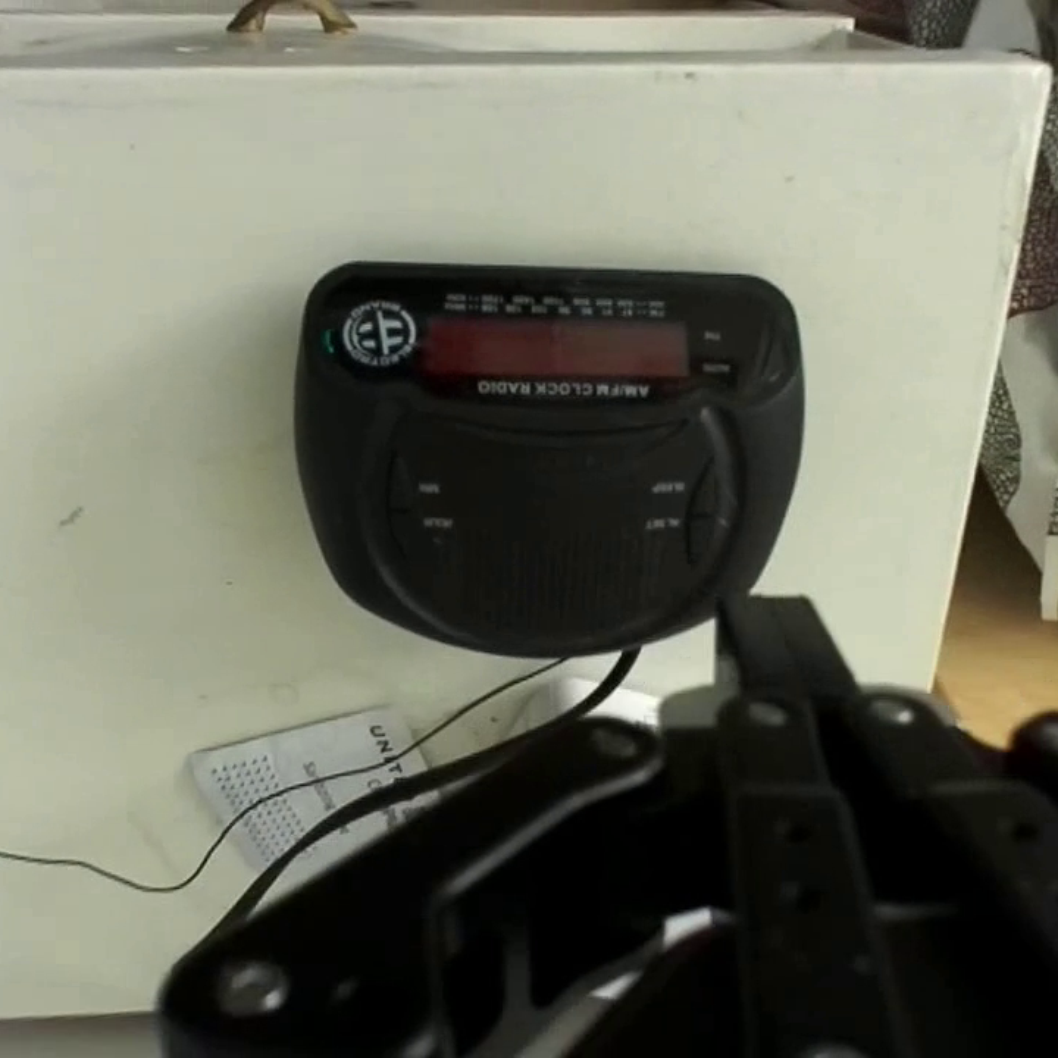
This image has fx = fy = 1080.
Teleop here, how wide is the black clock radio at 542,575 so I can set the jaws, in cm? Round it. 13 centimeters
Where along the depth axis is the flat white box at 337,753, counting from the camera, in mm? 374 millimeters
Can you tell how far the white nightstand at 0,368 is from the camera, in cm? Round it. 30 centimeters
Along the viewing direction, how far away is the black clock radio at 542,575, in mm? 288 millimeters
